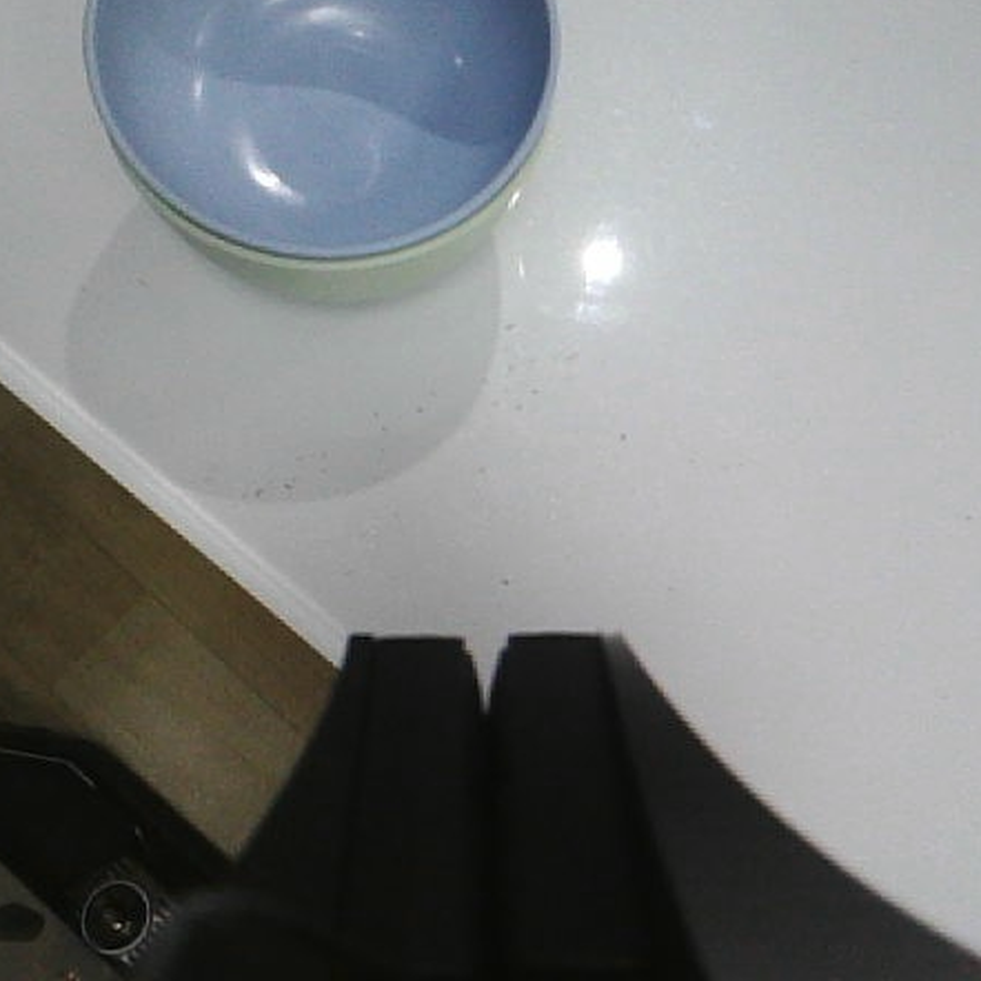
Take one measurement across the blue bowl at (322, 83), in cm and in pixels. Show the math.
Actual span ≈ 12.9 cm
Opposite edges: (92, 87), (551, 87)
Apparent span = 551 - 92 = 459 px
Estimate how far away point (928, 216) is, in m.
0.390
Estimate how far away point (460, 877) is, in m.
0.077
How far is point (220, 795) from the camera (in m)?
1.123
